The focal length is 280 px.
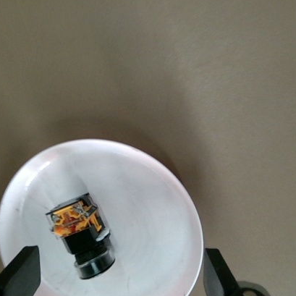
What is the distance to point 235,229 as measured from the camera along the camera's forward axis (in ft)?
0.806

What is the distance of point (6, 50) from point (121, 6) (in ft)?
0.347

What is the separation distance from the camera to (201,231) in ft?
0.768

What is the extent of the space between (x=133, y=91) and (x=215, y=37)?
3.09 inches

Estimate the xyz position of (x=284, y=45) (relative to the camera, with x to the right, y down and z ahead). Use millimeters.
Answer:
(107, -80, 220)

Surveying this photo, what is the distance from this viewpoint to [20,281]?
123mm

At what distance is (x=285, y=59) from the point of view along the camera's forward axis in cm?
22.2

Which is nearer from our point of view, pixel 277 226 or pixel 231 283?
pixel 231 283

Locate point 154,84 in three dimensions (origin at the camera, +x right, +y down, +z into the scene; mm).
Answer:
(5, -53, 233)

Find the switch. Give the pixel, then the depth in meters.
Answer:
(79,232), 0.222 meters

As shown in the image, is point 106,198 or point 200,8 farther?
point 106,198

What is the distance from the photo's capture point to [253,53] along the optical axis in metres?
0.223

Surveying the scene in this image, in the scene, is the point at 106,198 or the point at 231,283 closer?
the point at 231,283

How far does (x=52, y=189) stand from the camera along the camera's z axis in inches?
9.77

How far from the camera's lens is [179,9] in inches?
8.77

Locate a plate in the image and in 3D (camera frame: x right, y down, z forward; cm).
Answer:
(119, 285), at (-2.6, 12.8, 25.8)

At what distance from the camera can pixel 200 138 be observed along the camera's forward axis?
9.30 inches

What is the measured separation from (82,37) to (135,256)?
19.6cm

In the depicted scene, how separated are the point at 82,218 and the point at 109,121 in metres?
0.084
